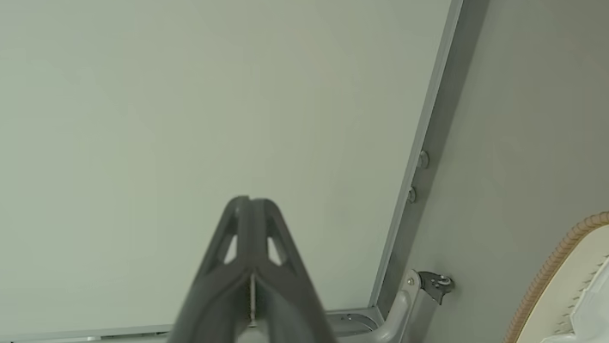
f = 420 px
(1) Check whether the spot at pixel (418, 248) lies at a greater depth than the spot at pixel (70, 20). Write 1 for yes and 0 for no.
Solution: 1
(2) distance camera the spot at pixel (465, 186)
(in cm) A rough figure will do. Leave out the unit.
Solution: 83
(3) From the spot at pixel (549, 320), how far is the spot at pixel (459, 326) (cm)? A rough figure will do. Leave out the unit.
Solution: 39
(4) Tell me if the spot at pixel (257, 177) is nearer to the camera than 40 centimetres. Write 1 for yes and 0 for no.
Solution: 0
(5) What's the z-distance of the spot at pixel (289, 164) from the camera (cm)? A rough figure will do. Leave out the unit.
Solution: 81
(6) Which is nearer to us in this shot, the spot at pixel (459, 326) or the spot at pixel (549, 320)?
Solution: spot at pixel (549, 320)
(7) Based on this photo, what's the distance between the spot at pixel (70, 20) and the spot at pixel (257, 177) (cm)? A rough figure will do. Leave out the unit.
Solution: 41
